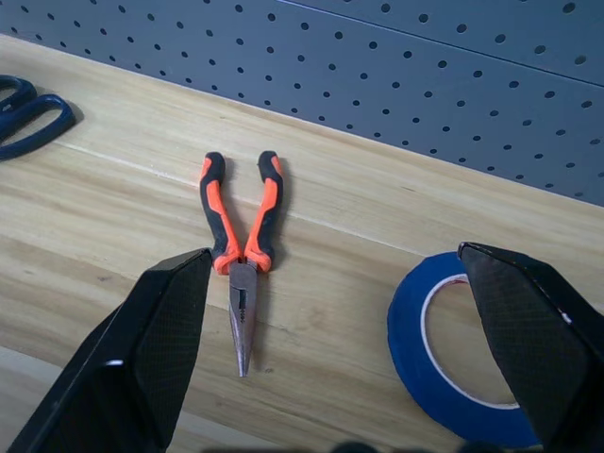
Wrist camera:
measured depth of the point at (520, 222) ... 27.7 centimeters.
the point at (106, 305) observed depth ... 21.3 centimeters.
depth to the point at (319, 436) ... 18.6 centimeters.
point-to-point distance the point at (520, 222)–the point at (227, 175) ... 22.1 centimeters.
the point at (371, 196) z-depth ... 27.3 centimeters.
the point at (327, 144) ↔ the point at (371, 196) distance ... 5.8 centimeters.
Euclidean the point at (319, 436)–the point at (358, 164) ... 18.8 centimeters.
